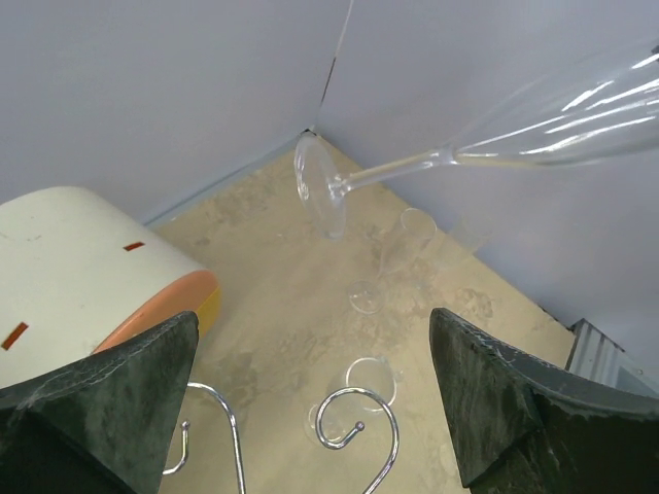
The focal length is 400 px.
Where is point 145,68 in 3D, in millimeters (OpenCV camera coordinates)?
(-234, -225, 490)

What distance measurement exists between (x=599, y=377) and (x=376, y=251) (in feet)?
1.60

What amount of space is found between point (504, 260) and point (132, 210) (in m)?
0.73

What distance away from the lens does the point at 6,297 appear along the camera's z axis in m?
0.31

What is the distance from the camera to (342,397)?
1.956 ft

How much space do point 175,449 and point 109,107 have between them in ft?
1.41

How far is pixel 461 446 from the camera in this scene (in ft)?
0.37

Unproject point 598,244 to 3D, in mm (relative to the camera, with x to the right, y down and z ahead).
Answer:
(479, -11, 720)

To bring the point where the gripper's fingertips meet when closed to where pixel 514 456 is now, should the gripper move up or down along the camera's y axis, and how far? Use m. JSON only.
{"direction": "down", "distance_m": 0.018}

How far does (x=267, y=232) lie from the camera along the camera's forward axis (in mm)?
733

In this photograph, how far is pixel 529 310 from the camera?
2.668ft

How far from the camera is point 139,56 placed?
18.65 inches

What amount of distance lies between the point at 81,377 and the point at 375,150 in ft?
2.87

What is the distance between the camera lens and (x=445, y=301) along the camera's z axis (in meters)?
0.76

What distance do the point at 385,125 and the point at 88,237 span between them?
65.3 centimetres

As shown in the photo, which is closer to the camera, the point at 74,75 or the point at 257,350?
the point at 74,75

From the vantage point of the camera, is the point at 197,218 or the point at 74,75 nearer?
the point at 74,75

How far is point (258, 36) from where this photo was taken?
2.031 ft

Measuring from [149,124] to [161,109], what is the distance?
0.03 metres

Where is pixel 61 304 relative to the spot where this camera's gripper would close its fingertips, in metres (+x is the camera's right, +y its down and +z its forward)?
(-0.210, 0.018, 0.168)

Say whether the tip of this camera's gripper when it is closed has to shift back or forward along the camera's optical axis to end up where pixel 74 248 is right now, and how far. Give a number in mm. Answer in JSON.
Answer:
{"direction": "forward", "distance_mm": 197}

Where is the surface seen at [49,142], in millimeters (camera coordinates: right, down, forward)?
(-324, -123, 450)

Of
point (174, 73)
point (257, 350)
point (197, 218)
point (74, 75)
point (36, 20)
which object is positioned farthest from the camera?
point (197, 218)

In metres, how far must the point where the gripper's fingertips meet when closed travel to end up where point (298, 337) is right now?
0.50

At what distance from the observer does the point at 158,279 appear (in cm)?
35.3

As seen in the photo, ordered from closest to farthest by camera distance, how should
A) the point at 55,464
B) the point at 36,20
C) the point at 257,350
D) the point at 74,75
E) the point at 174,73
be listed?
the point at 55,464, the point at 36,20, the point at 74,75, the point at 174,73, the point at 257,350
